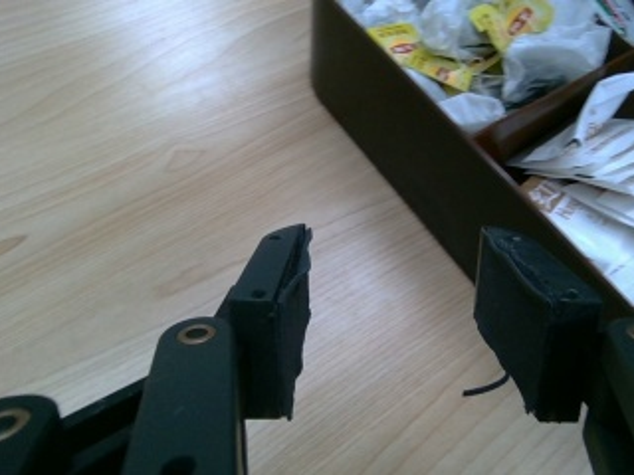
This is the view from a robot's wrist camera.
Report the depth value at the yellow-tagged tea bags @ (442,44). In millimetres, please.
191 mm.
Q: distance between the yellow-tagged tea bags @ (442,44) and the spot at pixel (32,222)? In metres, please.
0.199 m.
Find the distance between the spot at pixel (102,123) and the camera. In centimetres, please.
22.5 cm.
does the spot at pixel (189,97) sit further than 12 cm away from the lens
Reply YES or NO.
YES.
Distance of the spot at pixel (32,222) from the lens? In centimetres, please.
19.8 cm.
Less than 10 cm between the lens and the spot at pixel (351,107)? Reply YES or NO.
NO.
